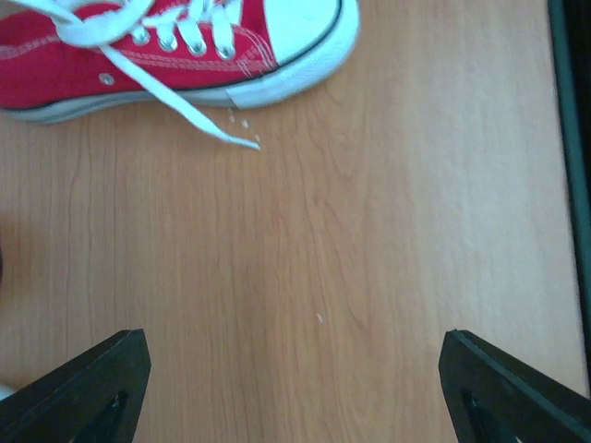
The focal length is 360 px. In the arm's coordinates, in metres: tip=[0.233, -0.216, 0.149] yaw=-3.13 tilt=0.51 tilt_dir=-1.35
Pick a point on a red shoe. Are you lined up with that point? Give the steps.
Red shoe: at (233, 53)
Going straight down, the gripper lands at: (319, 290)
Error right in the image ~ -0.045 m
Error up in the image ~ 0.136 m
Image right, in the arm's axes = (cos(yaw), sin(yaw)) = (cos(-3.13), sin(-3.13)) = (-1.000, -0.012)
Image up, in the arm's axes = (-sin(yaw), cos(yaw)) = (0.012, -1.000)
Move = error right * image right + error up * image up = -0.045 * (-1.000, -0.012) + 0.136 * (0.012, -1.000) = (0.047, -0.135) m
New position = tip + move = (0.233, -0.216) + (0.047, -0.135) = (0.280, -0.351) m
Distance to move = sqrt(0.047**2 + (-0.135)**2) = 0.143 m
Lined up (within 0.02 m)? 0.143 >= 0.02, so no
